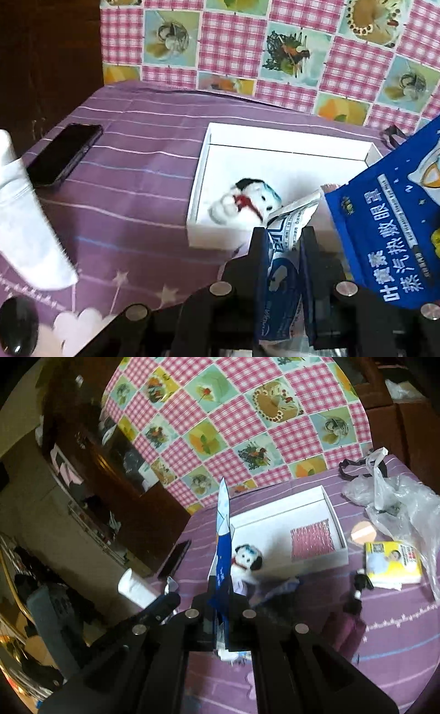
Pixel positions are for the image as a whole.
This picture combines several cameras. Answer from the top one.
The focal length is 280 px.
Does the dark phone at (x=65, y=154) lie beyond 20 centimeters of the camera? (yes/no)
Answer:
Yes.
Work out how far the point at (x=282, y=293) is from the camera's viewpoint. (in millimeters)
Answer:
107 millimeters.
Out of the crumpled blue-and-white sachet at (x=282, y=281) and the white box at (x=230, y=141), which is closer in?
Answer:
The crumpled blue-and-white sachet.
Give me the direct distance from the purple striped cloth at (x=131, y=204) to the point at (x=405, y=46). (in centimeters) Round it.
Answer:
53 centimeters.
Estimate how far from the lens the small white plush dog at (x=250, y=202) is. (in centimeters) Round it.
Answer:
29 centimeters.
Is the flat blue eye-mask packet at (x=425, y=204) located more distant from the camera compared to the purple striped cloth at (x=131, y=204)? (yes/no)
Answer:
No.
